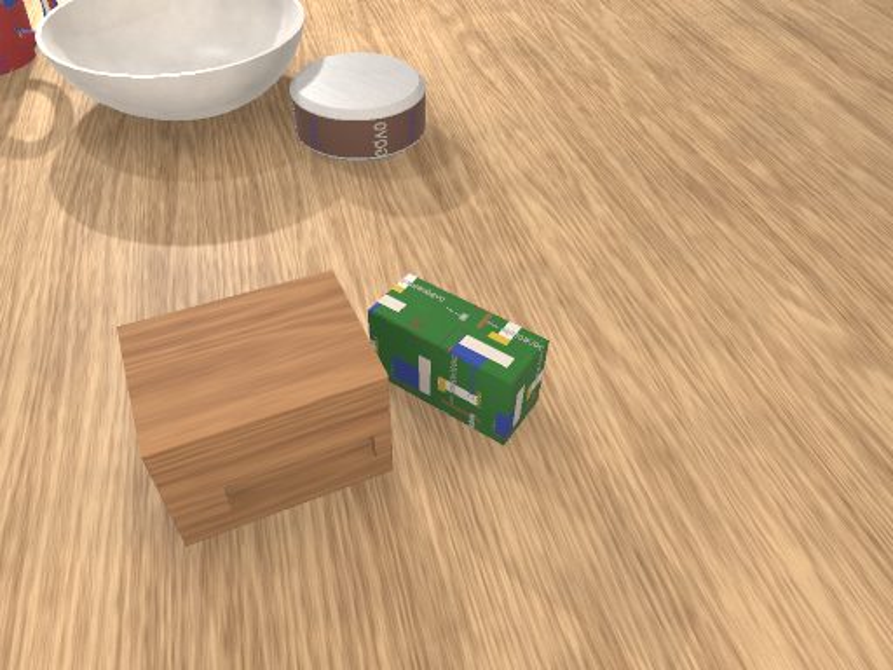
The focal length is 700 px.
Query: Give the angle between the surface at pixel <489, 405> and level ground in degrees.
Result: Around 90 deg.
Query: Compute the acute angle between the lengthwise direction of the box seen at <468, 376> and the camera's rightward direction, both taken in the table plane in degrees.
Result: Around 34 deg.
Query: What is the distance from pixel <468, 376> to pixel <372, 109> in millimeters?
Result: Around 210 millimetres.
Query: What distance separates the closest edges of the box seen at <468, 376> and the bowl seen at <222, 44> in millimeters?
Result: Around 200 millimetres.
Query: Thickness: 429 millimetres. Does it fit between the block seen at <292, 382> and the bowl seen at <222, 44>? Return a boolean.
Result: False
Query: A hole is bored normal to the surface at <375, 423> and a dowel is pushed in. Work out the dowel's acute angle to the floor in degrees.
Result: Around 0 deg.
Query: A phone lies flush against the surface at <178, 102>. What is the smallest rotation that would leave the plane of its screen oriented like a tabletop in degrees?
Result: Around 59 deg.
